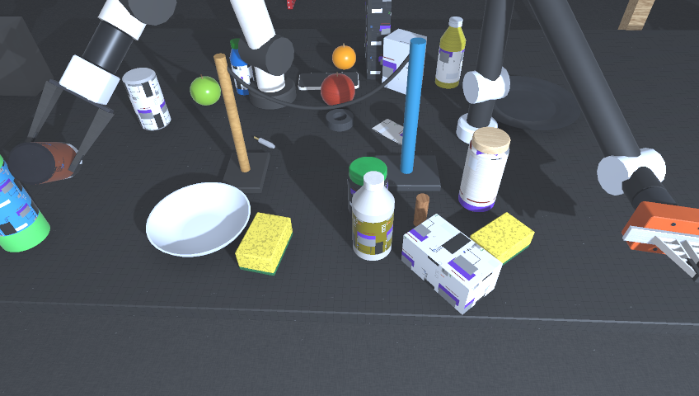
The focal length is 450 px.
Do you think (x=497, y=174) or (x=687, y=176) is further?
(x=687, y=176)

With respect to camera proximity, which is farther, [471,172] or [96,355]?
[96,355]

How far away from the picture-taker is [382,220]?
666 millimetres

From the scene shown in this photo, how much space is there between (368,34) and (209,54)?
19.11 inches

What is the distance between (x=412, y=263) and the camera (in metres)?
0.702

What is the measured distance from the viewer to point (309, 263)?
28.59 inches

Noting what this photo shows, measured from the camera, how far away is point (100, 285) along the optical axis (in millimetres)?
702

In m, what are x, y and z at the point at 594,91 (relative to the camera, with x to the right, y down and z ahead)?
(0.372, -0.161, 0.683)

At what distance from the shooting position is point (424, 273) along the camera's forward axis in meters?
0.687

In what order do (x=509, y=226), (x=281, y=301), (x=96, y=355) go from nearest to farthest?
(x=281, y=301) → (x=509, y=226) → (x=96, y=355)

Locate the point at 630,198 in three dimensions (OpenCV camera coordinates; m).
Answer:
(0.408, 0.001, 0.651)

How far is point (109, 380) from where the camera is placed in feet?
4.272

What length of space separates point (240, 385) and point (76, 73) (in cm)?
93.6

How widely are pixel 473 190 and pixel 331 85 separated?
1.383 ft

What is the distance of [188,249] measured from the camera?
0.745m

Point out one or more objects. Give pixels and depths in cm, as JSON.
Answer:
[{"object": "bowl", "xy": [198, 219], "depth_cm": 79.5}, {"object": "box", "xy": [450, 262], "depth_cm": 64.3}, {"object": "bottle", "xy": [372, 218], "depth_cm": 65.9}]

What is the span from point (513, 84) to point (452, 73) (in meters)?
0.158

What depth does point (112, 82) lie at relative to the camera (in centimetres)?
75.2
